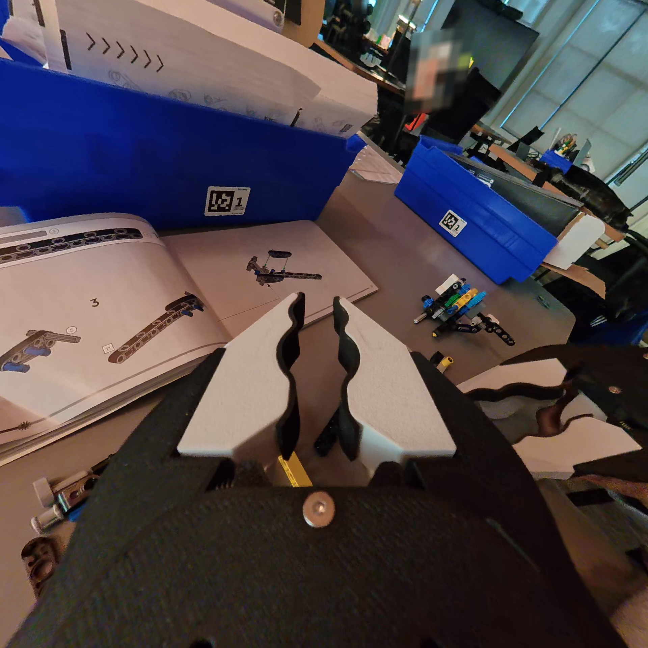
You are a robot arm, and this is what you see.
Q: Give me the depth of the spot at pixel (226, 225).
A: 10.7 in
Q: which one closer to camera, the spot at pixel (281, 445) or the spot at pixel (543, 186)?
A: the spot at pixel (281, 445)
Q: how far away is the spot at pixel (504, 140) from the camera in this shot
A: 164.6 in
